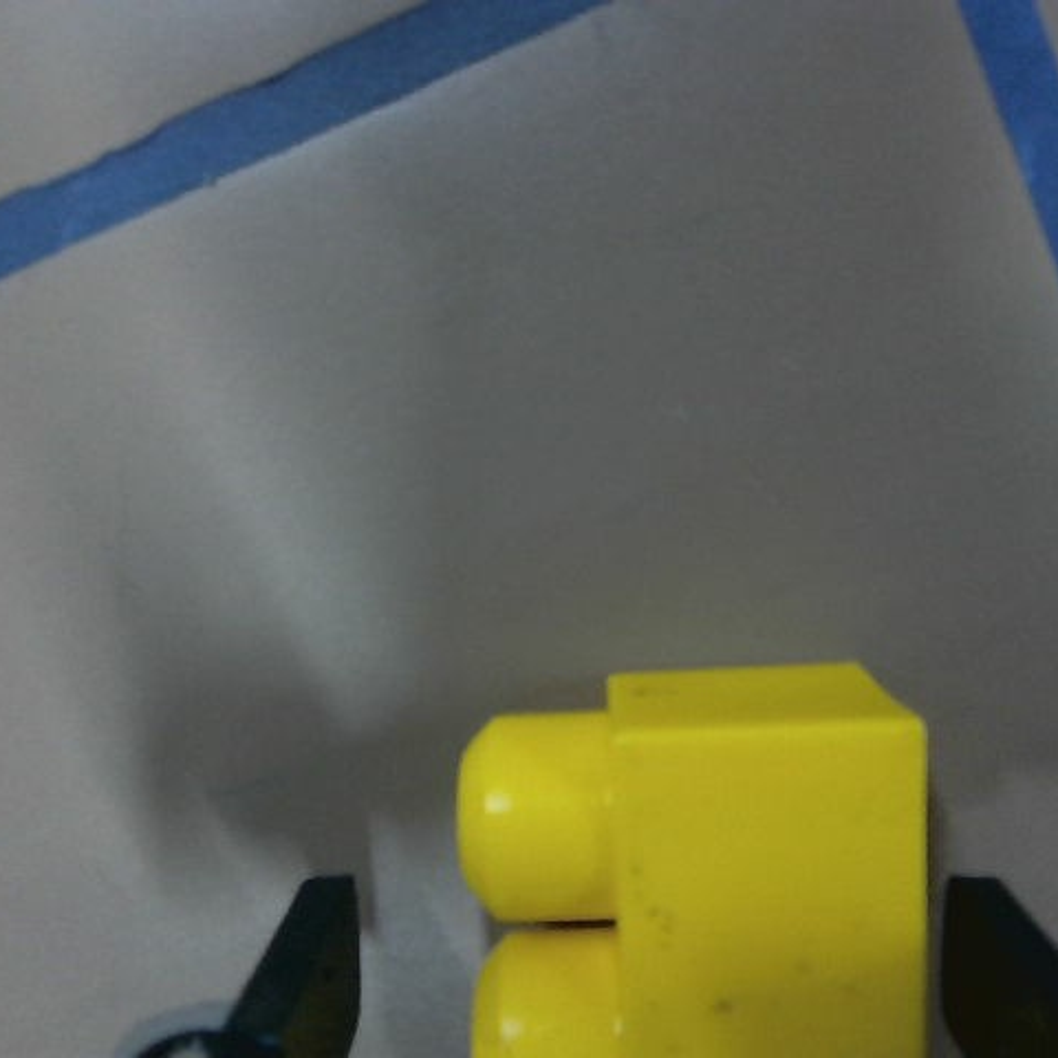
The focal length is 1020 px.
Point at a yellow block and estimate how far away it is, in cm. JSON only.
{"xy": [732, 814], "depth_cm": 12.7}
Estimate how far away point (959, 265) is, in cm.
15.0
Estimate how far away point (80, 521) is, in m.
0.153
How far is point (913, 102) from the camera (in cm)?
14.7
